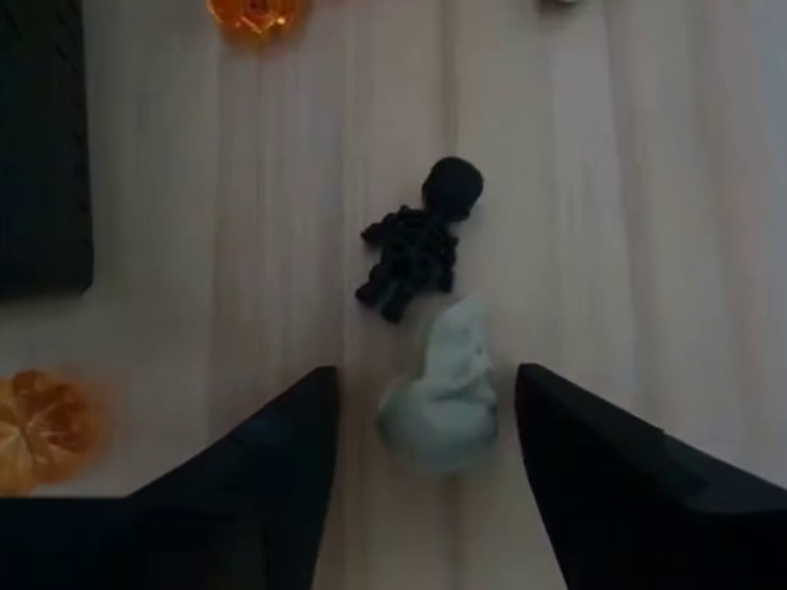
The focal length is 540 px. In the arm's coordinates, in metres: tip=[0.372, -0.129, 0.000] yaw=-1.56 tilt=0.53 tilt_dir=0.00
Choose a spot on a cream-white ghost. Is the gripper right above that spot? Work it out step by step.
Cream-white ghost: at (443, 402)
Going straight down, the gripper lands at: (424, 389)
Offset right in the image ≈ 0.001 m
Offset up in the image ≈ -0.002 m
Image right, in the arm's axes = (cos(yaw), sin(yaw)) = (cos(-1.56), sin(-1.56)) = (0.011, -1.000)
Image up, in the arm's axes = (-sin(yaw), cos(yaw)) = (1.000, 0.011)
Move = offset right · image right + offset up · image up = 0.001 · (0.011, -1.000) + (-0.002) · (1.000, 0.011) = (-0.002, -0.001) m
New position = tip + move = (0.372, -0.129) + (-0.002, -0.001) = (0.370, -0.130) m
Distance to move = √((-0.002)² + (-0.001)²) = 0.002 m
Lined up (within 0.02 m)? 0.002 < 0.02, so yes
